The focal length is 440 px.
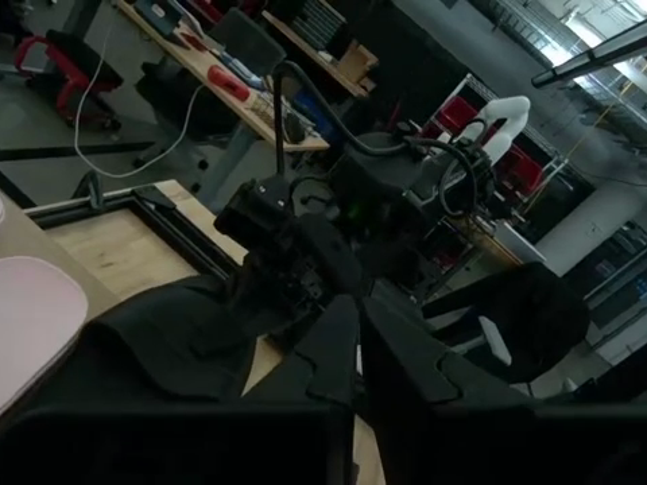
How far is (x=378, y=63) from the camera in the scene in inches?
172.47

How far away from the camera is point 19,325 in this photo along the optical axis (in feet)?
0.832

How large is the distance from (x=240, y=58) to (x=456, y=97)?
234.5 centimetres

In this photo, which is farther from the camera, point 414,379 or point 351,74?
point 351,74

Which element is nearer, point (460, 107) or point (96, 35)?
point (96, 35)

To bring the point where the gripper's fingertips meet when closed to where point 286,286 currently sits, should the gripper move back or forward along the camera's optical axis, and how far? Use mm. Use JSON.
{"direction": "forward", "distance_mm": 216}

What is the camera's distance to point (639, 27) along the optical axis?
272.9cm

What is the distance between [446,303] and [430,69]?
2801 millimetres

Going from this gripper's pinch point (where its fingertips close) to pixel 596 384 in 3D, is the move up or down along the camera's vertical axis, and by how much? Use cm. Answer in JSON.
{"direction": "down", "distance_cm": 19.3}

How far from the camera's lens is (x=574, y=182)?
4.642m

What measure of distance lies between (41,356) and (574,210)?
17.299ft

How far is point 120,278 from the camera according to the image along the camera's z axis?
23.29 inches

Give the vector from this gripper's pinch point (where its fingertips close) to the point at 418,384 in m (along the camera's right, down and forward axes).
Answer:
(0.005, 0.001, -0.045)

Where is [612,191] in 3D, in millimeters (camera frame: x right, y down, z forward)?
(3035, -531, 4584)

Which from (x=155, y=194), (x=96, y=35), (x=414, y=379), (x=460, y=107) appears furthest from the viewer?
(x=460, y=107)

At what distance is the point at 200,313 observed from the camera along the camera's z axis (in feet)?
1.086

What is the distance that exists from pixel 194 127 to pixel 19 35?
1392mm

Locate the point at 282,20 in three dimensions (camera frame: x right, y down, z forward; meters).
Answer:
(-0.430, -2.307, 4.532)

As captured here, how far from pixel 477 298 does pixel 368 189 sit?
2.080 m

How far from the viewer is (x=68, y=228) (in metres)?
0.594

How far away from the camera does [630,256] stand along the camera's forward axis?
4585 mm

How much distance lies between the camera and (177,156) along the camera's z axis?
9.293 ft

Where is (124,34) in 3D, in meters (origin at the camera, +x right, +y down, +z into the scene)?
(-1.266, -1.325, 2.747)

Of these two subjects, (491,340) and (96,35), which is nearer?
(491,340)

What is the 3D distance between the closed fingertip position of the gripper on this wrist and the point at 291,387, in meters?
0.050

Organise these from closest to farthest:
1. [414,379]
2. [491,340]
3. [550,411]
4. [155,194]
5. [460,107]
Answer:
[550,411]
[414,379]
[155,194]
[491,340]
[460,107]

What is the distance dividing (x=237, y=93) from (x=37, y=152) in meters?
1.035
